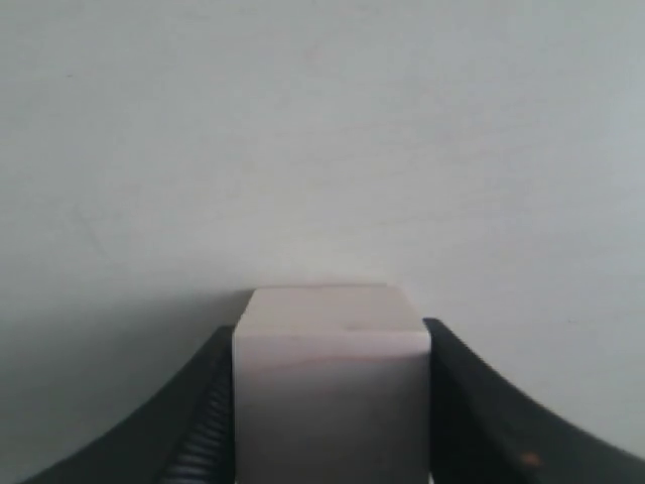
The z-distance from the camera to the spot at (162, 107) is 13.8 cm.
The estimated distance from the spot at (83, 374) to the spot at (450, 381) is 10.9 cm.
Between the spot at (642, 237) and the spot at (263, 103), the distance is 11.3 cm.
